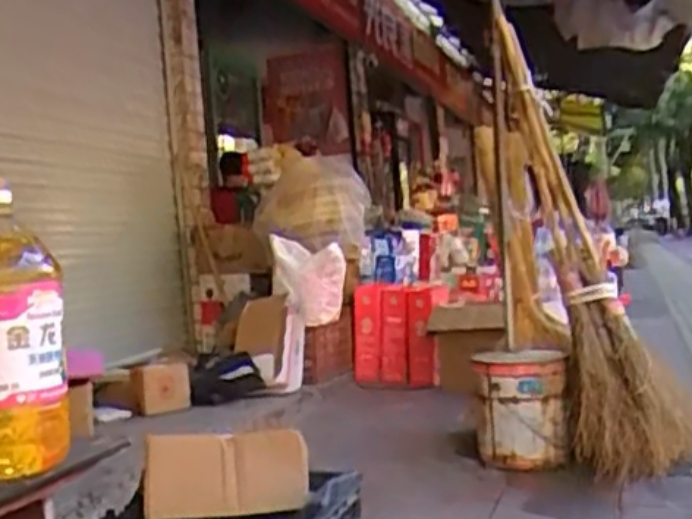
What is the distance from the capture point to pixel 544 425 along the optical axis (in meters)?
2.624

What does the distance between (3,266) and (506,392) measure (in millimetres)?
1848

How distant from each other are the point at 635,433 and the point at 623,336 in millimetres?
315

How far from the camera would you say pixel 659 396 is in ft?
8.104

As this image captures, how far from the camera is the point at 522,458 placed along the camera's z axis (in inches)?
105.13

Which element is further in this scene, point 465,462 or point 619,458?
point 465,462

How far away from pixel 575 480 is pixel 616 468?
0.384 ft

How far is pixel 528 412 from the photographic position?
8.702 ft

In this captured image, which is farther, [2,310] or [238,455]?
[238,455]

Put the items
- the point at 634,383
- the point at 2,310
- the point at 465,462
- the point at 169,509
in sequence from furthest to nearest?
the point at 465,462 > the point at 634,383 > the point at 169,509 > the point at 2,310

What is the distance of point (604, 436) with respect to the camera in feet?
8.104

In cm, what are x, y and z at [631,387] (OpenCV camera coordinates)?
(77.6, 34.9, 248.3)

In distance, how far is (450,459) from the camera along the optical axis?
2.784 meters

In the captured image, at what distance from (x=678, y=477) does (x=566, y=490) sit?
29.6 centimetres

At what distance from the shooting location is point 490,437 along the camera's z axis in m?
2.635

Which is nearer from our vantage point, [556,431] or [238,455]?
[238,455]

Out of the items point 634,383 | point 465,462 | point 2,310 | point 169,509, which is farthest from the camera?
point 465,462

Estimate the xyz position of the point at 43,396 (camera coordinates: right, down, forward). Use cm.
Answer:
(-36.4, 16.5, 108.2)

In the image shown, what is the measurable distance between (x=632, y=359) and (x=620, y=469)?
30.2 centimetres

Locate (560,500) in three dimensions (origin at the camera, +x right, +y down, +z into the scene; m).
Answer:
(0.561, 0.630, 2.380)

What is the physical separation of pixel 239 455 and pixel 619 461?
4.543 ft

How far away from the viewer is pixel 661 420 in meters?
2.508

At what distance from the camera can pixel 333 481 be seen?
4.884ft
